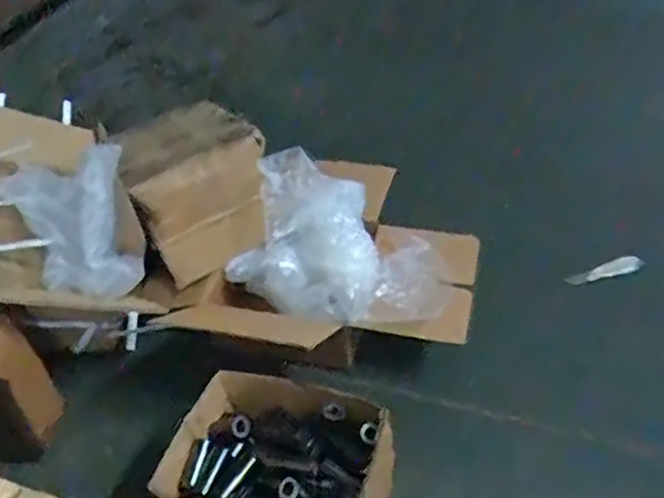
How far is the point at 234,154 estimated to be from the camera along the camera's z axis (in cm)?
100.6

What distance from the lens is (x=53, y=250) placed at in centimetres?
89.8

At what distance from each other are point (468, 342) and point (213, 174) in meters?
0.455

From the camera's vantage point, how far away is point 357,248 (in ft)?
2.820

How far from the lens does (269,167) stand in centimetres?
93.7

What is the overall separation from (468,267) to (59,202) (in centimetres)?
57.5

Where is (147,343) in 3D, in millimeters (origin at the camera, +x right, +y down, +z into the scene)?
(-252, 129, 911)

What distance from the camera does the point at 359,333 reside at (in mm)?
850

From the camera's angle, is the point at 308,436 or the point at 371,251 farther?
the point at 371,251

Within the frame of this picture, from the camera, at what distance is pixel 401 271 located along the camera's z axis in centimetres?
89.1

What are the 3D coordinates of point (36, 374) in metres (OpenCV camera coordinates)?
(-0.374, 0.158, 0.842)

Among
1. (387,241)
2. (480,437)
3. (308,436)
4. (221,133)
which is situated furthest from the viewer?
(221,133)

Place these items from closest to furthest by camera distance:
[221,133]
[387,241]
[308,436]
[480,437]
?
[308,436]
[480,437]
[387,241]
[221,133]

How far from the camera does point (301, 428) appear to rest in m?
0.684

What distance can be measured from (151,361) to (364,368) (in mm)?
295

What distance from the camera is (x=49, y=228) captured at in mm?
907

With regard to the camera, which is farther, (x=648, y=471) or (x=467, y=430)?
(x=467, y=430)

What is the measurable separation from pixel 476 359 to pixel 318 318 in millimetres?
204

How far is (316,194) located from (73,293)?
33.4 cm

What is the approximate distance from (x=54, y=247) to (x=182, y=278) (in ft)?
0.619

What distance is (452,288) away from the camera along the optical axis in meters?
0.869

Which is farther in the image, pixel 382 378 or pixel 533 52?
pixel 382 378

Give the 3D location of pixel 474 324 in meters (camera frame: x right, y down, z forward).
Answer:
(0.178, 0.095, 0.835)
